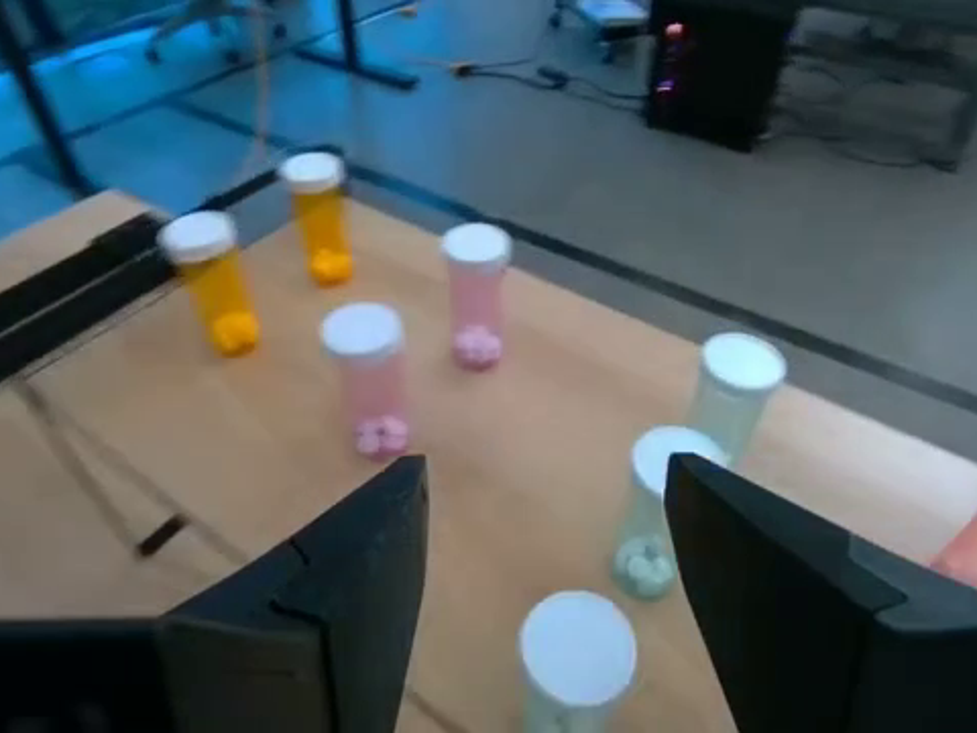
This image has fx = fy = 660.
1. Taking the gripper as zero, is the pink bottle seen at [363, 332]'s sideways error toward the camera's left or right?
left
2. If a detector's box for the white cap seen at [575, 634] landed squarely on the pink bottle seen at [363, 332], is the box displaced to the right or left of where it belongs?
left
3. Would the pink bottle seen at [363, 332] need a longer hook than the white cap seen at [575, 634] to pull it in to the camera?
yes
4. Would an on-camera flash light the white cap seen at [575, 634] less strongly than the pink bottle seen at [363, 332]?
no
